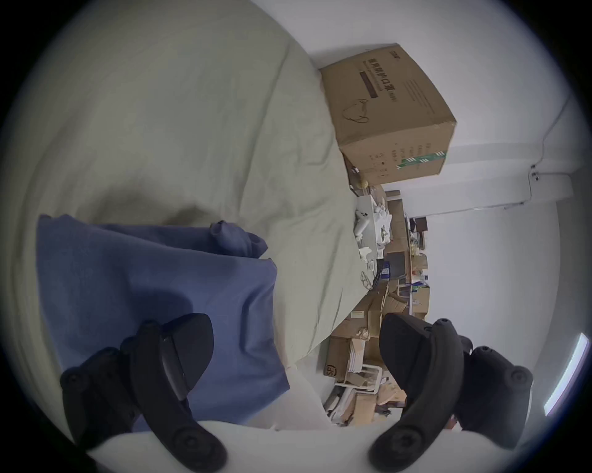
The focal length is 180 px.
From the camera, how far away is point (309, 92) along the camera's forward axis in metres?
0.45

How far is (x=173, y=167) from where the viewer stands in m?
0.13

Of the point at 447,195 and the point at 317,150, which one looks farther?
the point at 447,195

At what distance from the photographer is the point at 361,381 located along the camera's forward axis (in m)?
1.30

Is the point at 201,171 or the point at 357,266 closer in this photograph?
the point at 201,171

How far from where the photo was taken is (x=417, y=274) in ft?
6.72

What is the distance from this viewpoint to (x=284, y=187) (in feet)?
0.92

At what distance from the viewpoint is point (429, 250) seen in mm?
2392

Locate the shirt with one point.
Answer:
(153, 287)

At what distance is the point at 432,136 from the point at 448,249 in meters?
2.73

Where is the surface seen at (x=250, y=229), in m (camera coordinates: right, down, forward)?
(-0.056, -0.009, 0.211)

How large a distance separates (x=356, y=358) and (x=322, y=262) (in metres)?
1.53

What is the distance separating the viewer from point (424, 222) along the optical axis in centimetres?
237.8

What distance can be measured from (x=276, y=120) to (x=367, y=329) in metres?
1.36

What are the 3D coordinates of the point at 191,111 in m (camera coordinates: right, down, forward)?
(-0.119, -0.142, 0.141)

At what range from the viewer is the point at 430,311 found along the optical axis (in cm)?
229.0

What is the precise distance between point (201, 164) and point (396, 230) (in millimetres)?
1691

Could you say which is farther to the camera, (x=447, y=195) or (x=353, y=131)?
(x=447, y=195)

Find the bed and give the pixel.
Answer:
(160, 112)
